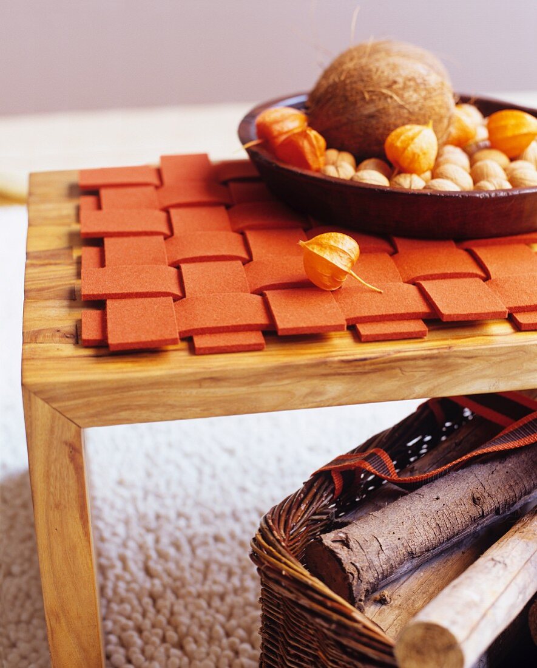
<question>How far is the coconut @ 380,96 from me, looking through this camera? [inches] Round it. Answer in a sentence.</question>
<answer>In camera coordinates, the coconut @ 380,96 has a depth of 39 inches.</answer>
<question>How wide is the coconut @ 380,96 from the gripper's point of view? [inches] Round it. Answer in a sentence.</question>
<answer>Measured across, the coconut @ 380,96 comes to 5 inches.</answer>
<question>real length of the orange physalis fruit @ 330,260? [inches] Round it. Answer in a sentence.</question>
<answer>A ruler laid along the orange physalis fruit @ 330,260 would read about 3 inches.</answer>
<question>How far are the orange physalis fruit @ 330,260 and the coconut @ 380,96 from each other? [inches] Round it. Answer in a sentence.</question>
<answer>The straight-line distance between the orange physalis fruit @ 330,260 and the coconut @ 380,96 is 8 inches.</answer>
